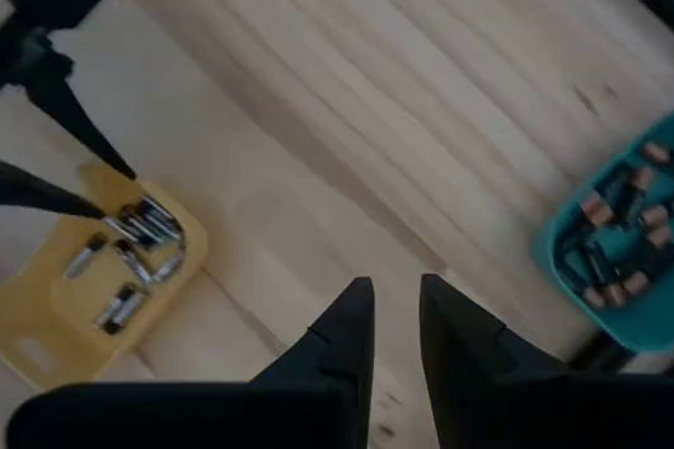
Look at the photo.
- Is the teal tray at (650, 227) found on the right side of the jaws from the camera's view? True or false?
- True
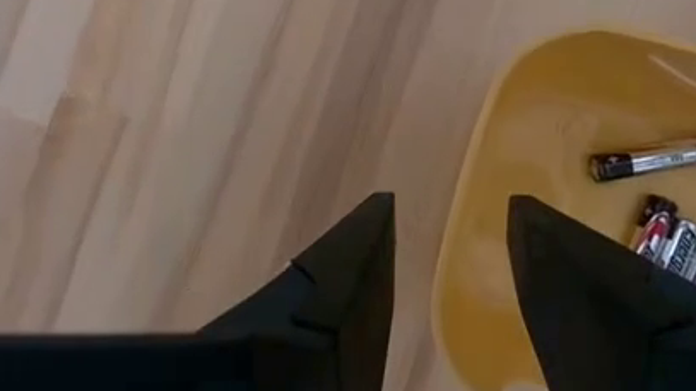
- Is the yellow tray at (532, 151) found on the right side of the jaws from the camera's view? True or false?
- True
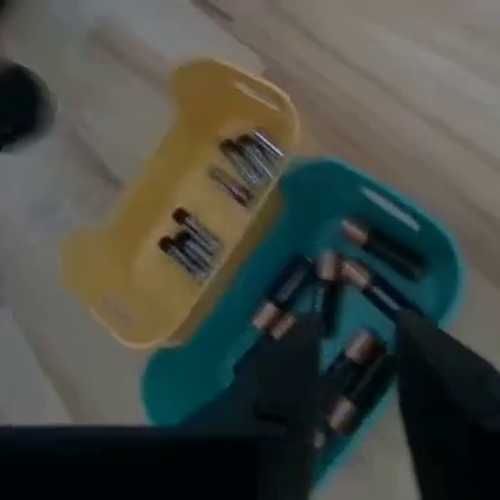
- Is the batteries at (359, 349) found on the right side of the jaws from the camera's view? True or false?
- True
